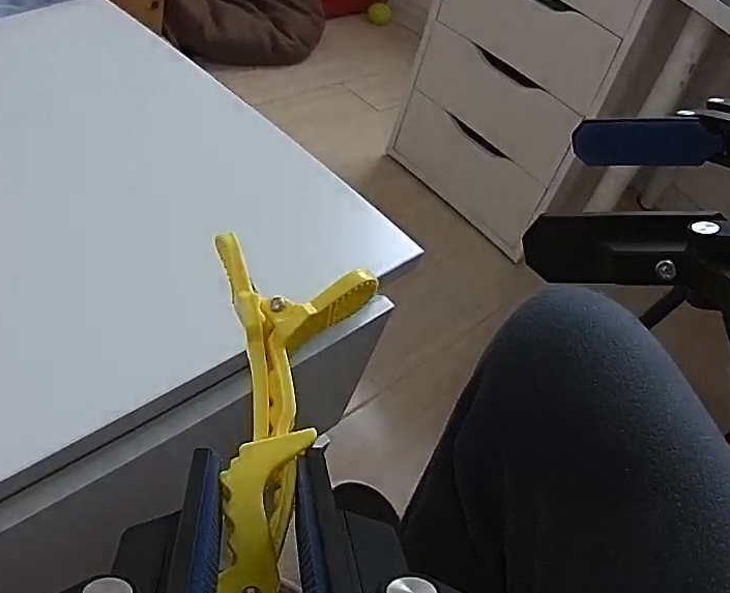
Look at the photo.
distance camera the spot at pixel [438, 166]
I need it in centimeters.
The spot at pixel [438, 166] appears at a camera distance of 120.5 cm.
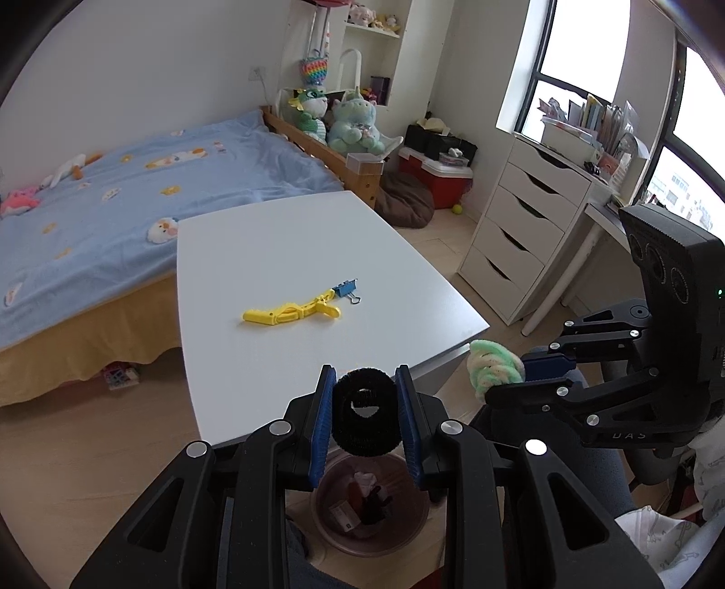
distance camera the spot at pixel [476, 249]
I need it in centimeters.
The spot at pixel [476, 249] appears at a camera distance of 110.6 cm.
